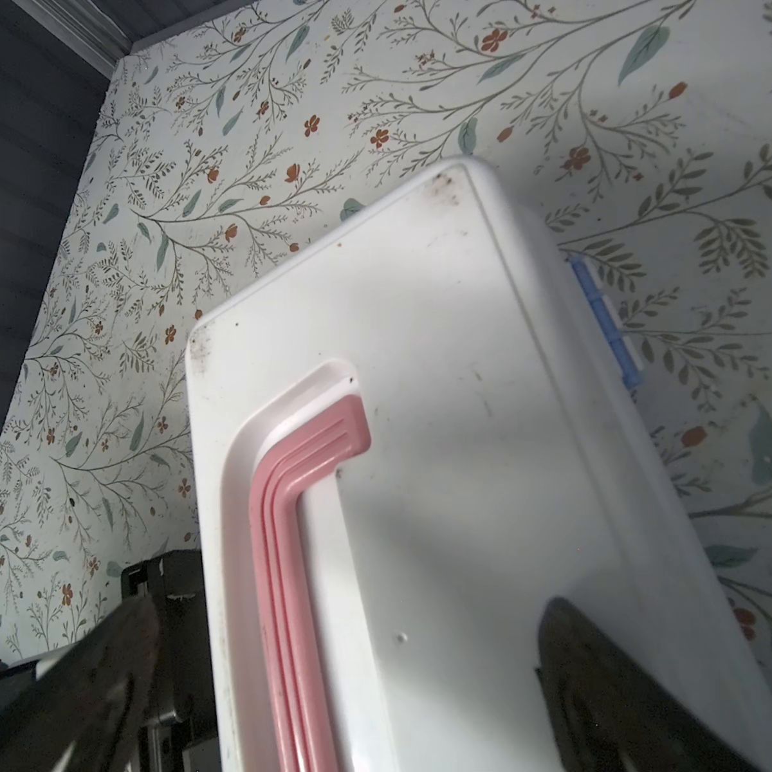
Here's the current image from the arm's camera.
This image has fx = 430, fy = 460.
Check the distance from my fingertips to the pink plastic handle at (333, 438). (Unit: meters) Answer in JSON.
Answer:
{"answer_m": 0.054}
